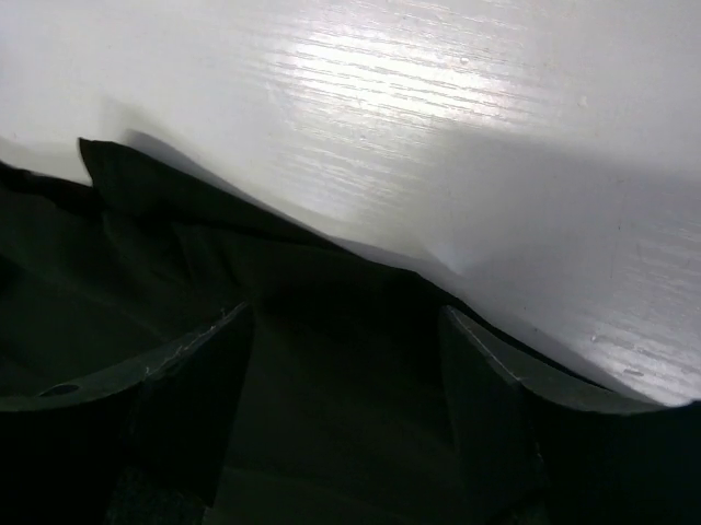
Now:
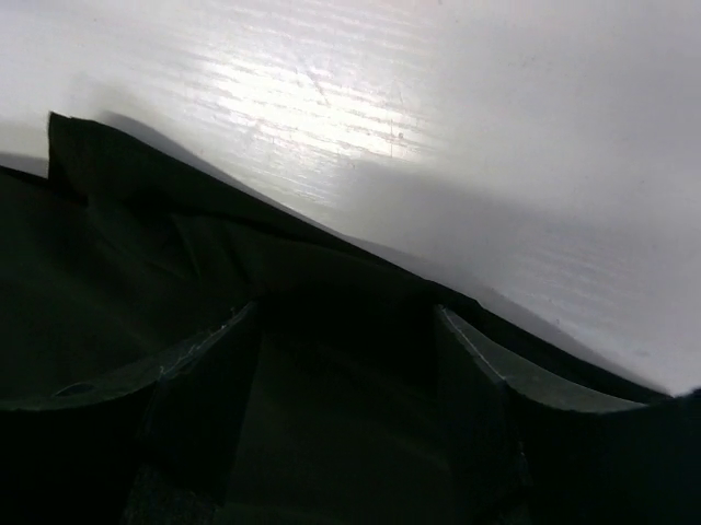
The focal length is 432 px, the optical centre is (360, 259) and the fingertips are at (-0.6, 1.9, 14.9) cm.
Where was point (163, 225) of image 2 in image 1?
[164, 234]
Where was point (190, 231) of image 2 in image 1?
[187, 239]
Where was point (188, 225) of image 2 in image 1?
[186, 234]
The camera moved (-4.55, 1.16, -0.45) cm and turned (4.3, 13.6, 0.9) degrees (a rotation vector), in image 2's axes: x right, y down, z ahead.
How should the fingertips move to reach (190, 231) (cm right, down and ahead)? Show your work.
In image 1: (187, 239)
Lens distortion: small
Without the rotation = (187, 239) rotated by (-4.3, -13.6, -0.9) degrees = (53, 275)
Parallax in x = 53 - 190 = -137 px
Pixels from centre = 53 - 360 = -307 px
Depth = (focal length * move right - pixels from centre * move ahead) / parallax = (432 * (-4.55) - (-307) * (-0.45)) / (-137) = (-1965.6 - 138.15) / (-137) = -2103.75 / (-137) = 15.4 cm
Right of the camera = (x - centre x) * depth / focal length = (190 - 360) * 15.4 / 432 = -6.1 cm
Down from the camera = (y - centre y) * depth / focal length = (231 - 259) * 15.4 / 432 = -1.0 cm
Offset = (right, down, depth) - fingertips = (-6.1, -1.0, 15.4) - (-0.6, 1.9, 14.9) = (-5.5, -2.9, 0.5) cm
Is that point where the fingertips would close? no
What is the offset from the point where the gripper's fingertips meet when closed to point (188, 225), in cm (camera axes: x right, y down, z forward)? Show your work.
In image 1: (186, 234)
Lens distortion: small
Without the rotation = (186, 234) rotated by (-4.3, -13.6, -0.9) degrees = (52, 269)
Parallax in x = 52 - 188 = -136 px
Pixels from centre = 52 - 360 = -308 px
Depth = (focal length * move right - pixels from centre * move ahead) / parallax = (432 * (-4.55) - (-308) * (-0.45)) / (-136) = (-1965.6 - 138.6) / (-136) = -2104.2 / (-136) = 15.5 cm
Right of the camera = (x - centre x) * depth / focal length = (188 - 360) * 15.5 / 432 = -6.2 cm
Down from the camera = (y - centre y) * depth / focal length = (225 - 259) * 15.5 / 432 = -1.2 cm
Offset = (right, down, depth) - fingertips = (-6.2, -1.2, 15.5) - (-0.6, 1.9, 14.9) = (-5.6, -3.1, 0.6) cm
Is that point where the fingertips would close? no
